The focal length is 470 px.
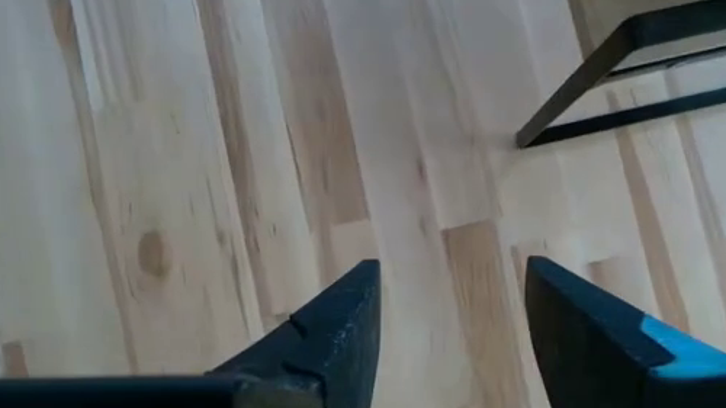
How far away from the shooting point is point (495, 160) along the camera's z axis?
0.319 metres

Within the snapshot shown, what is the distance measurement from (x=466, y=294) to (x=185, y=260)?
0.640ft

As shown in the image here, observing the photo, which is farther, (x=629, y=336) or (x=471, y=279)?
(x=471, y=279)

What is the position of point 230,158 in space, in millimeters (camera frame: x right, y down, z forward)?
(-91, -31, 338)

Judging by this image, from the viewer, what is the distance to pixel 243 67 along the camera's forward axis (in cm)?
34.0

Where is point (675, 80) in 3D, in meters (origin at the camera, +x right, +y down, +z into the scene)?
(0.221, -0.087, 0.308)

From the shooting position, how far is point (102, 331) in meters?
0.340

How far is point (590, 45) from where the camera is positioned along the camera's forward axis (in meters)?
0.175

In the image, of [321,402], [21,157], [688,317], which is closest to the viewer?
[321,402]

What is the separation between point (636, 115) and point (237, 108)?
280mm

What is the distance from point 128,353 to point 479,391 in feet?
0.791

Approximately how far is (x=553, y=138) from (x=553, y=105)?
0.310 feet

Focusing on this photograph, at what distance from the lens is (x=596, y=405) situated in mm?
70

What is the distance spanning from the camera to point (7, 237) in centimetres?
34.9

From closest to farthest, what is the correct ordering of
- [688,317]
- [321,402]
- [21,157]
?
1. [321,402]
2. [688,317]
3. [21,157]

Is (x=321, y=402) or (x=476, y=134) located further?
(x=476, y=134)

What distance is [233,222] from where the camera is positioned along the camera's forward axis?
1.100 feet

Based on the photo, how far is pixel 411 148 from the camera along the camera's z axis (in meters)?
0.325

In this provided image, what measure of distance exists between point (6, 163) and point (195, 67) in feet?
0.484

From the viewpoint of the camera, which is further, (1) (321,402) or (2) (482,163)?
(2) (482,163)

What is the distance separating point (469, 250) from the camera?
1.044ft

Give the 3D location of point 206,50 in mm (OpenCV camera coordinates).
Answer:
(-109, -109, 343)

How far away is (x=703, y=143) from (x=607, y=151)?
68 millimetres
